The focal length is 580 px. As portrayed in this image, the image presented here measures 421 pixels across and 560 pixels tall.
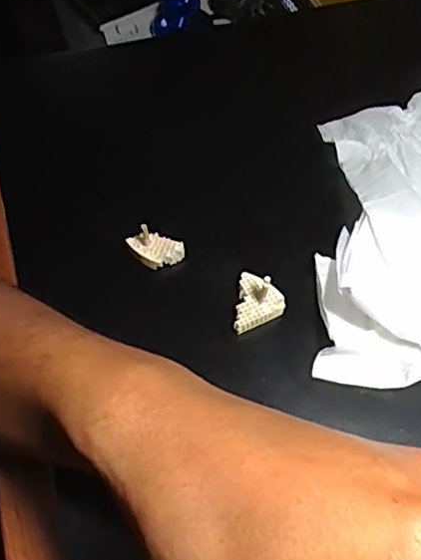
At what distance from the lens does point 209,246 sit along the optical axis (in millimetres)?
662

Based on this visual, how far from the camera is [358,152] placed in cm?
36.0

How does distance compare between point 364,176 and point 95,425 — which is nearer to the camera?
point 95,425

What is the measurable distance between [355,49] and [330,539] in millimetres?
453

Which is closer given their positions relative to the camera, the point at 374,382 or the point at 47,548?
the point at 47,548

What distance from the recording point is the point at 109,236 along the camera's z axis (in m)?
0.620

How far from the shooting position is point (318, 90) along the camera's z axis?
51.7 centimetres

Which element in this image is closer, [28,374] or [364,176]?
[28,374]

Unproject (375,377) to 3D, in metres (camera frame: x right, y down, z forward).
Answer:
(0.082, 0.048, 0.283)

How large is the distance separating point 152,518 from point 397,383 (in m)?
0.165

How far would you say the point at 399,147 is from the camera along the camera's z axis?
1.173ft

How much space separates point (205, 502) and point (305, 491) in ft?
0.086

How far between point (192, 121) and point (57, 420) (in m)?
0.396

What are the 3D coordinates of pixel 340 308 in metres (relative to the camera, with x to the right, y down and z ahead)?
(0.067, 0.015, 0.297)

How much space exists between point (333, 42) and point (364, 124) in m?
0.151

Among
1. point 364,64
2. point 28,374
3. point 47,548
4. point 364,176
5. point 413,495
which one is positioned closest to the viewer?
point 413,495

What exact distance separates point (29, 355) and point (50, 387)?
0.017 meters

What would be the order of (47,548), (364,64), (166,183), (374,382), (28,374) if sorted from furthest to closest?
(166,183)
(364,64)
(374,382)
(47,548)
(28,374)

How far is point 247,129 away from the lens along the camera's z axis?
21.37 inches

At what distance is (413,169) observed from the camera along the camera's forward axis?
0.346 m

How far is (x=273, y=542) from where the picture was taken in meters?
0.138

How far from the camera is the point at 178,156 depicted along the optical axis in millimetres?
560

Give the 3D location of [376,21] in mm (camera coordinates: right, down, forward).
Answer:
(140, -218, 476)
